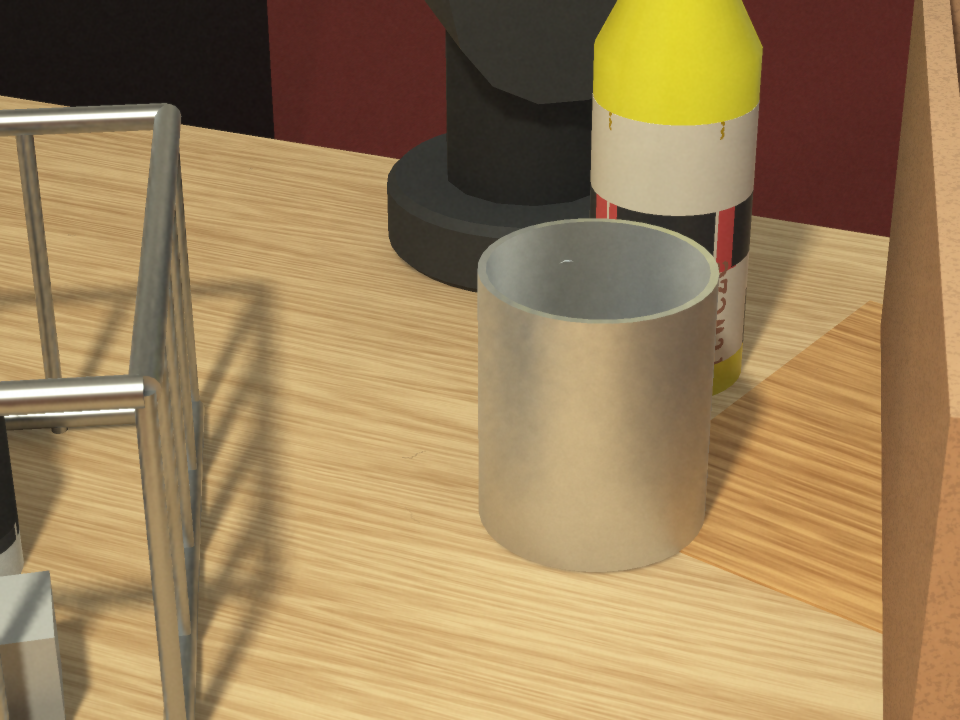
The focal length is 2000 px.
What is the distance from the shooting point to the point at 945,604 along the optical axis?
0.504 m

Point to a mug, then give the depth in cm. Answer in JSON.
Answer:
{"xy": [595, 392], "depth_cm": 68.5}

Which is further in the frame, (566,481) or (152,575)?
(566,481)

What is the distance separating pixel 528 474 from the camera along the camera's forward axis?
2.328 ft

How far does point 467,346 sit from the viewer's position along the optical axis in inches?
34.43

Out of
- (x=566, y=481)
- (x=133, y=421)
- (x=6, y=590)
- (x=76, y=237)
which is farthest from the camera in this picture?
(x=76, y=237)

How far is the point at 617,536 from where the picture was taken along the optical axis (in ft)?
2.340

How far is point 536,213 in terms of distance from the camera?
91.3cm

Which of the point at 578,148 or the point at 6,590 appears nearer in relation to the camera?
the point at 6,590

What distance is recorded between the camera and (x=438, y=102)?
11.065 feet

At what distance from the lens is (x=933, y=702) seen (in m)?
0.518

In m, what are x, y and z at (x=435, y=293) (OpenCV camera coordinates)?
(-0.020, -0.031, 0.920)

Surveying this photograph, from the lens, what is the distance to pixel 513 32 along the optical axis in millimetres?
860

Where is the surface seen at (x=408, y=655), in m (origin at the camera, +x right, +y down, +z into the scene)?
(-0.024, 0.100, 0.679)

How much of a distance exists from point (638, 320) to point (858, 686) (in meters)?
0.142

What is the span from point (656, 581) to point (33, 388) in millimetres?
255

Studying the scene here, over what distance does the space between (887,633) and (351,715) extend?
0.178 m

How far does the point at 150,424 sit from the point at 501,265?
0.651ft
